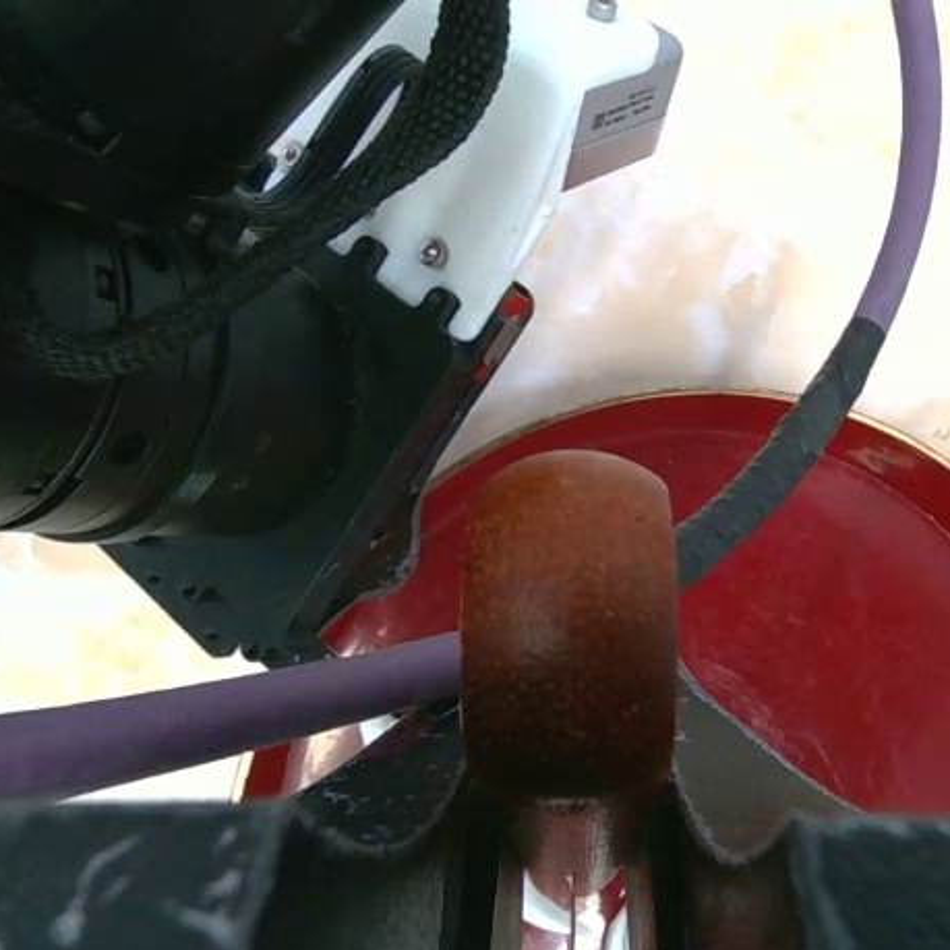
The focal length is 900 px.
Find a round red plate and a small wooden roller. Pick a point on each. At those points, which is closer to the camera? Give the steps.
Round red plate: pixel (884, 636), depth ≈ 32.0 cm
Small wooden roller: pixel (568, 568), depth ≈ 6.8 cm
Depths: 6.8 < 32.0
Closer: small wooden roller
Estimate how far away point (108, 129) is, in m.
0.085
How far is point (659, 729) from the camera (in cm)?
6.9
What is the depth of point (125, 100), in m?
0.084
